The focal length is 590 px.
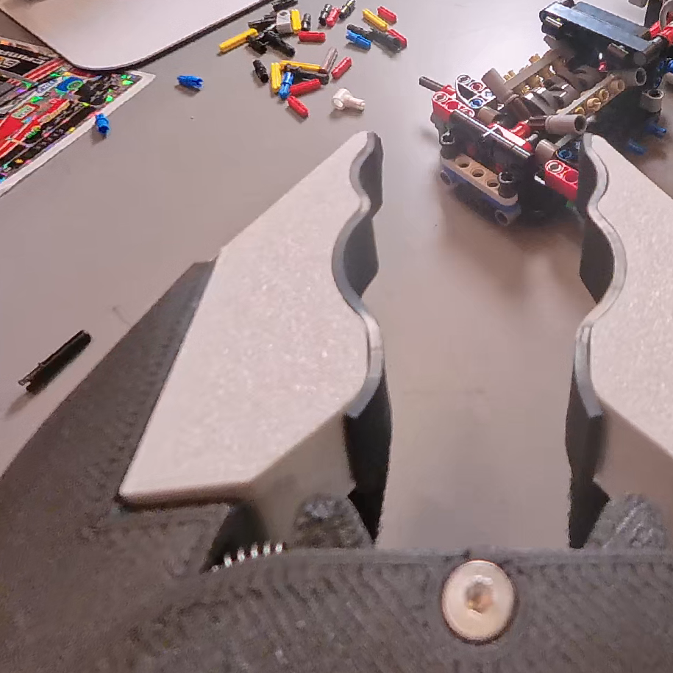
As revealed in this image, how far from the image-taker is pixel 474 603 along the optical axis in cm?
5.8

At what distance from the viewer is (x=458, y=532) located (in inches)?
7.03

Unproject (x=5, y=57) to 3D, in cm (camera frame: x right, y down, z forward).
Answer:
(-18.7, -16.7, 37.1)

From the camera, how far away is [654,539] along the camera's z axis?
0.059m

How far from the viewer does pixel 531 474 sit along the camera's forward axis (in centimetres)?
18.0

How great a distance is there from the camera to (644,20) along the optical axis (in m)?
0.249

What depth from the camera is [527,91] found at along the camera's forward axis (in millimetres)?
217

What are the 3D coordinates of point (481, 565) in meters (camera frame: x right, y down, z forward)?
(0.014, 0.020, 0.058)

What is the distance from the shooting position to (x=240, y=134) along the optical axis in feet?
0.957

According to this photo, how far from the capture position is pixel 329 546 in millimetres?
66

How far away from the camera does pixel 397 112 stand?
277 millimetres
